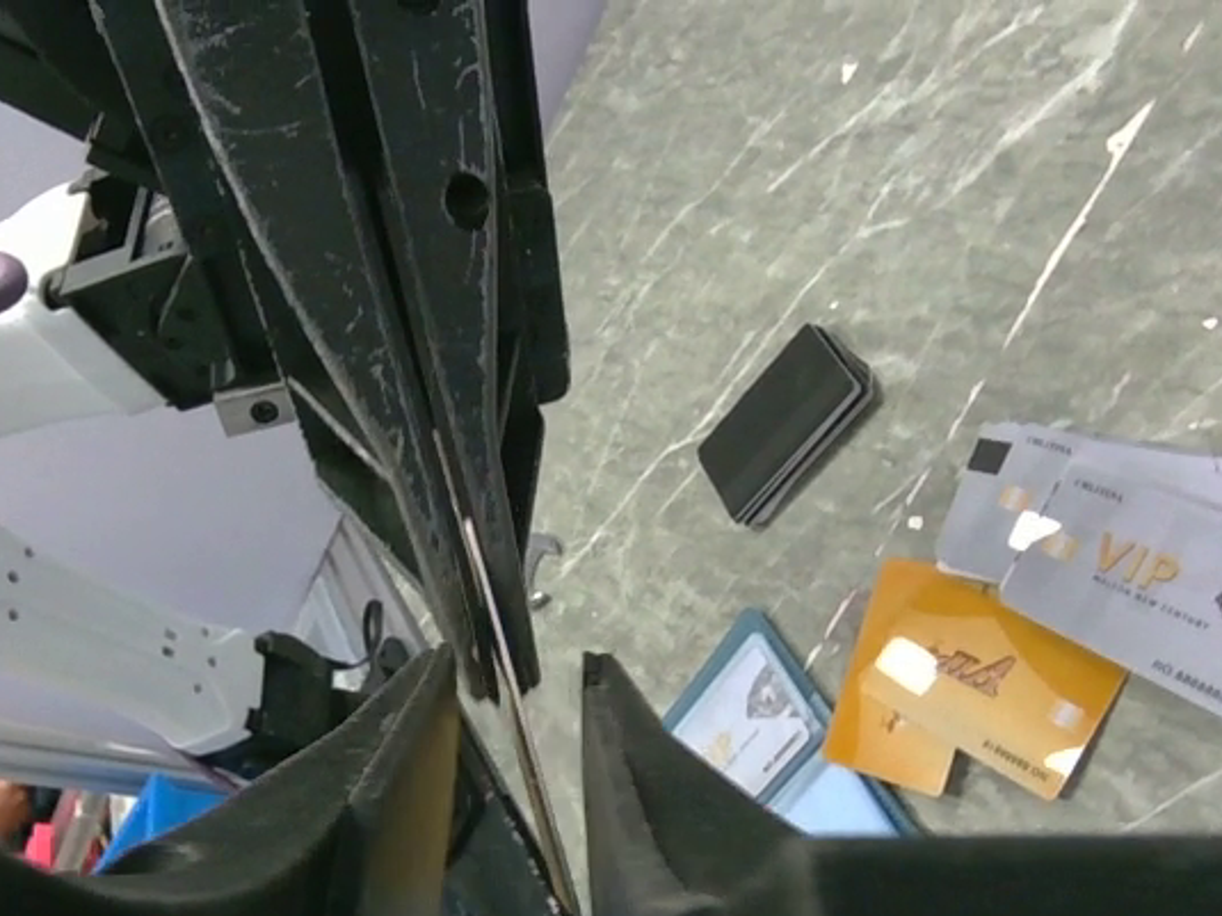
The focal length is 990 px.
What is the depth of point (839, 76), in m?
0.514
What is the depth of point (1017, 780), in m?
0.332
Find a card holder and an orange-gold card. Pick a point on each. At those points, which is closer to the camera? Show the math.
Card holder: pixel (800, 405), depth ≈ 45.7 cm
Orange-gold card: pixel (987, 679), depth ≈ 35.2 cm
Depths: 35.2 < 45.7
Closer to the camera: orange-gold card
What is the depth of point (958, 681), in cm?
36.0
